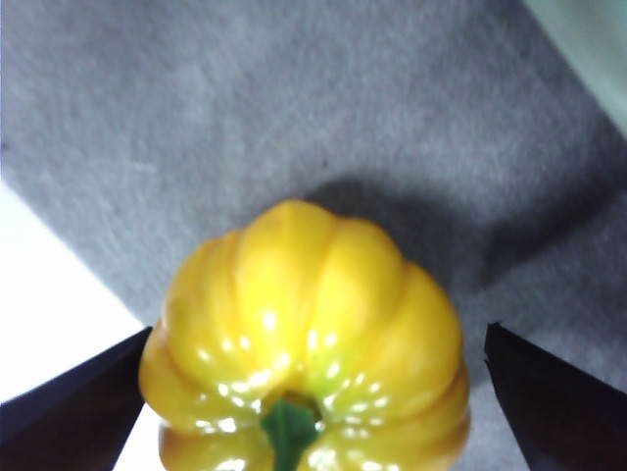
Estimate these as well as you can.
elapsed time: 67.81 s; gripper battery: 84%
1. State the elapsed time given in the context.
67.81 s
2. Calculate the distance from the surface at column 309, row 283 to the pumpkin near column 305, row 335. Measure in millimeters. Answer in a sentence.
The distance is about 10 millimeters.
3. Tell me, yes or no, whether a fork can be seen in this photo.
No, there is no fork in view.
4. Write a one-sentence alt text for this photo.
A shiny yellow toy-like pumpkin with a green stem sits between two dark gripper fingers above a gray surface.
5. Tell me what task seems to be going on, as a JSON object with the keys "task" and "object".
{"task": "picking up or placing an object with the gripper", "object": "yellow pumpkin"}
